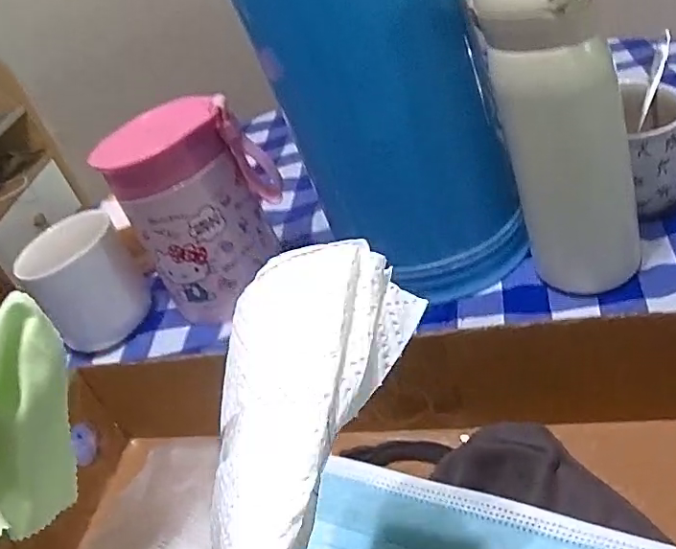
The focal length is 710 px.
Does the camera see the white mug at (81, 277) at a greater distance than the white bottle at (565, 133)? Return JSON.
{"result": true}
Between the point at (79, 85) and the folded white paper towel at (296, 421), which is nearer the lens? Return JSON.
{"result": "folded white paper towel at (296, 421)"}
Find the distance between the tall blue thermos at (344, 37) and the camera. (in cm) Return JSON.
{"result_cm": 35.5}
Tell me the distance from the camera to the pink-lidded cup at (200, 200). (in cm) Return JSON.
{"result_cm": 44.7}
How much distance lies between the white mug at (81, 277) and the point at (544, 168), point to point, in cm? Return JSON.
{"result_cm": 31.3}
